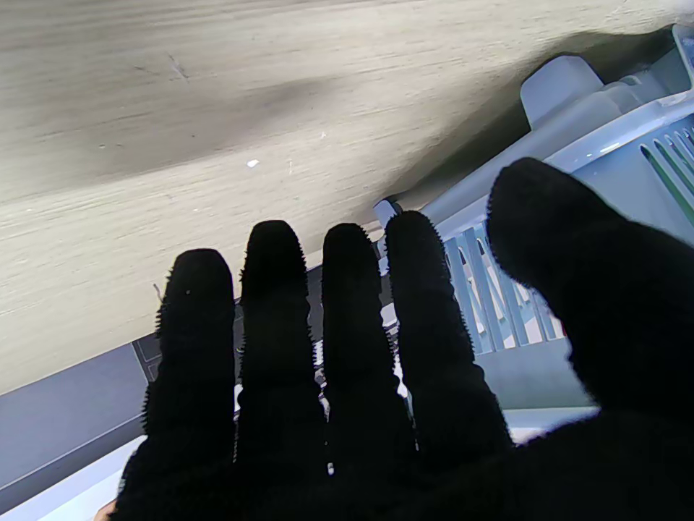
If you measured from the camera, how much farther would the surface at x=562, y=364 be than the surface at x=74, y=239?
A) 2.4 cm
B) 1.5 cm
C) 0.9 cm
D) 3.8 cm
D)

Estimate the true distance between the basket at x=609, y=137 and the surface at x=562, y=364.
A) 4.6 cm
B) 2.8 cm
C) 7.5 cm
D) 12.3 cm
D)

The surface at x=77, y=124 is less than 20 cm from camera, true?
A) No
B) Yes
B)

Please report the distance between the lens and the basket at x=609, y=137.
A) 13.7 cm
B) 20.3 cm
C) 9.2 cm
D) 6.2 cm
B)

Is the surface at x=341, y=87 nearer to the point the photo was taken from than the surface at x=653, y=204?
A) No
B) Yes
B)

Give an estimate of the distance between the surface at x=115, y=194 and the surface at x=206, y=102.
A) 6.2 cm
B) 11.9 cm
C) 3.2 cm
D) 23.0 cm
A)

